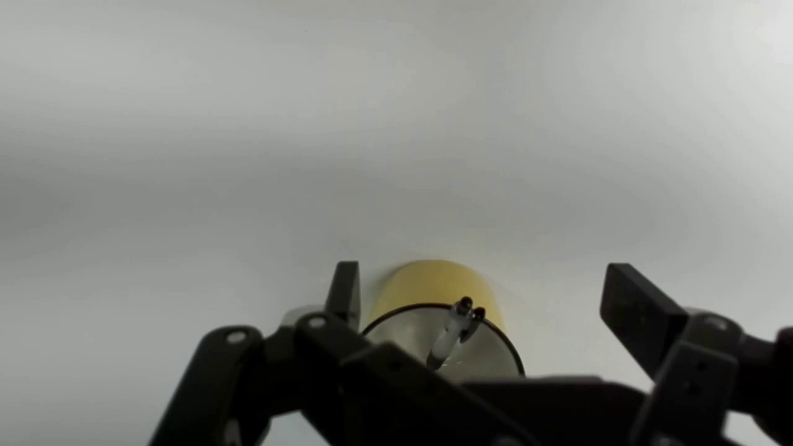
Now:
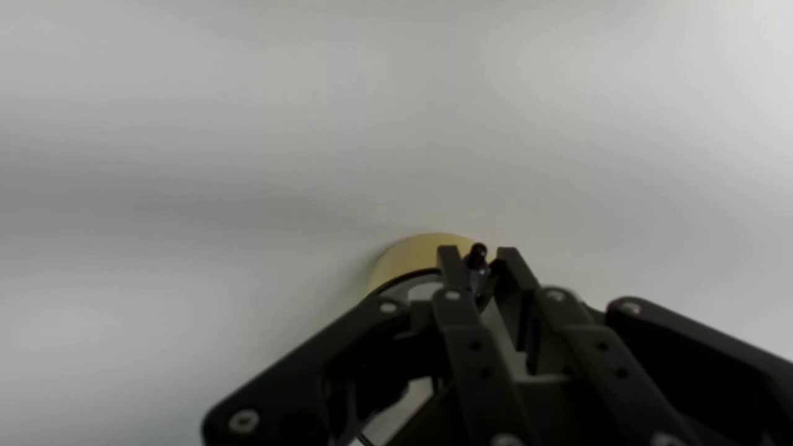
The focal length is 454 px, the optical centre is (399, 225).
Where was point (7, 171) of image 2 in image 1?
[91, 169]
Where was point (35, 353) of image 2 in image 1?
[100, 317]
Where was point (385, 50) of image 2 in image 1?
[413, 103]
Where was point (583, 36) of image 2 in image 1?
[581, 108]
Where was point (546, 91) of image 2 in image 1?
[545, 149]
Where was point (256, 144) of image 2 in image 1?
[298, 168]
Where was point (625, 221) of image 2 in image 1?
[601, 263]
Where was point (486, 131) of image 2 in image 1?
[491, 177]
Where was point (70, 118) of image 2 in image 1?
[147, 132]
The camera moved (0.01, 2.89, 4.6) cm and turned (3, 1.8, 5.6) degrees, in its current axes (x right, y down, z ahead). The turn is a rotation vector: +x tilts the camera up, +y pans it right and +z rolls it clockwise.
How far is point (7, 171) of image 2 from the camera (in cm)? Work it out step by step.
Match in image 1: (91, 169)
Lens distortion: small
Without the rotation = (91, 169) rotated by (-3, -1.8, -5.6) degrees = (68, 224)
Shift in x = 68 - 7 = 61 px
Pixels from centre = 68 - 399 = -331 px
Depth = (focal length × move right - pixels from centre × move ahead) / shift = (454 × 0.01 - (-331) × 4.6) / 61 = (4.54 - (-1522.6)) / 61 = 1527.14 / 61 = 25.0 cm
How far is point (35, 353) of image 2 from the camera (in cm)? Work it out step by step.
Match in image 1: (100, 317)
Lens distortion: small
Without the rotation = (100, 317) rotated by (-3, -1.8, -5.6) degrees = (87, 375)
Shift in x = 87 - 35 = 52 px
Pixels from centre = 87 - 399 = -312 px
Depth = (focal length × move right - pixels from centre × move ahead) / shift = (454 × 0.01 - (-312) × 4.6) / 52 = (4.54 - (-1435.2)) / 52 = 1439.74 / 52 = 27.7 cm
